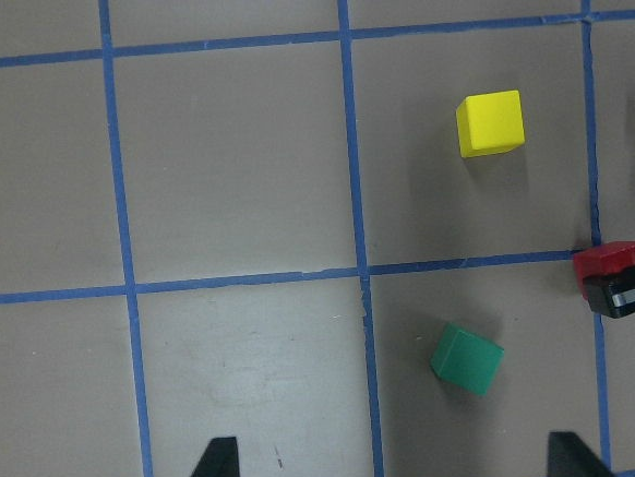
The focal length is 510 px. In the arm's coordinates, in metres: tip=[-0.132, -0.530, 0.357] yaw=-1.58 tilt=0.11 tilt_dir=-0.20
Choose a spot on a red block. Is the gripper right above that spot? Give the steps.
Red block: at (607, 259)
Where the gripper would land: (358, 318)
Gap right in the picture ≈ 0.231 m
Gap up in the picture ≈ 0.055 m
Picture right, in the arm's axes = (cos(yaw), sin(yaw)) = (cos(-1.58), sin(-1.58)) = (-0.009, -1.000)
Picture up, in the arm's axes = (-sin(yaw), cos(yaw)) = (1.000, -0.009)
Move = gap right · picture right + gap up · picture up = 0.231 · (-0.009, -1.000) + 0.055 · (1.000, -0.009) = (0.053, -0.231) m
Target = tip + move = (-0.132, -0.530) + (0.053, -0.231) = (-0.079, -0.761) m
Distance to move = √(0.053² + (-0.231)²) = 0.237 m
Lined up (within 0.02 m)? 0.237 ≥ 0.02, so no
